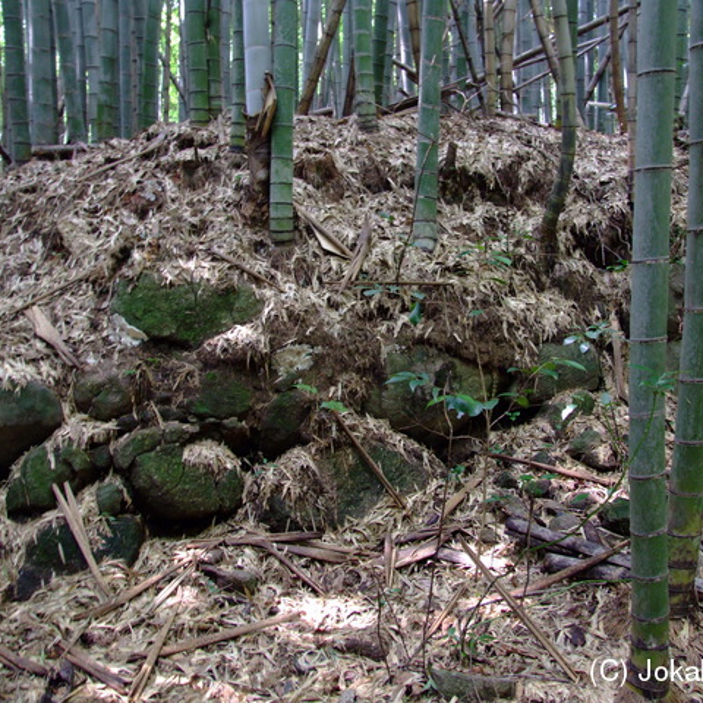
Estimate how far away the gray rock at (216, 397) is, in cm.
283.4
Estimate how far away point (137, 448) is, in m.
2.668
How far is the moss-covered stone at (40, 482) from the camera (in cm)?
262.1
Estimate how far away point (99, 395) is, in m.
2.764
